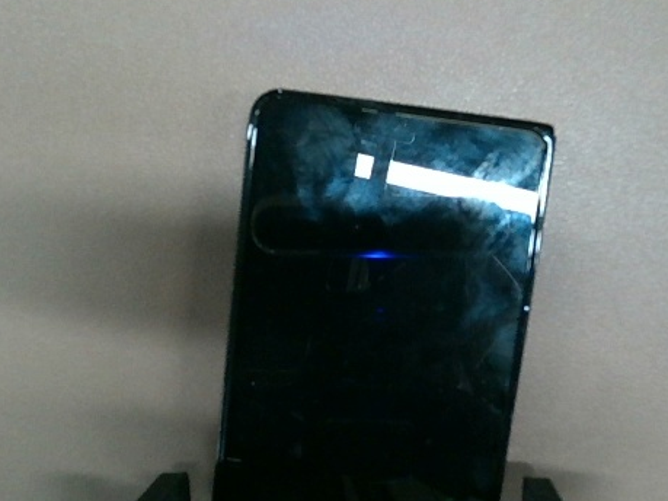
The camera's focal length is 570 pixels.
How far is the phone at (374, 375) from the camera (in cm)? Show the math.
True size ≈ 6.8 cm
Edges: (227, 357), (513, 392)
Apparent size = sqrt((513 - 227)^2 + (392 - 357)^2) = 288 px
Depth = focal length * true size / apparent size = 570 * 6.8 / 288 = 13.5 cm
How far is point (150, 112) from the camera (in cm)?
13.8
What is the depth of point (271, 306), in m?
0.13
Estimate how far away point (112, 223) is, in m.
0.14
